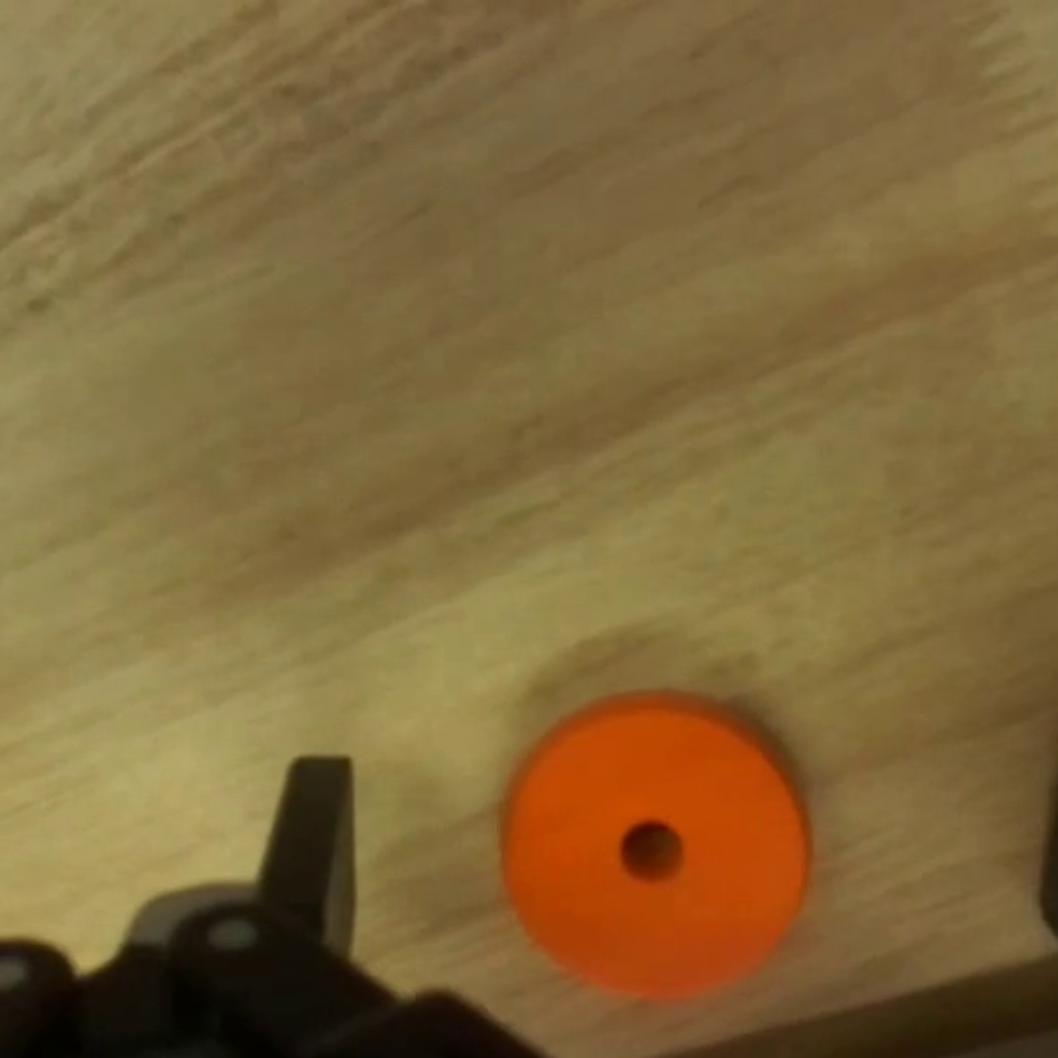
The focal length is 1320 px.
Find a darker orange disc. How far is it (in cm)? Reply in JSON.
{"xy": [655, 848], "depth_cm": 16.3}
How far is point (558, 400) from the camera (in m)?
0.16
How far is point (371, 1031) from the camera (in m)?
0.10
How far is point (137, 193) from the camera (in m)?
0.16
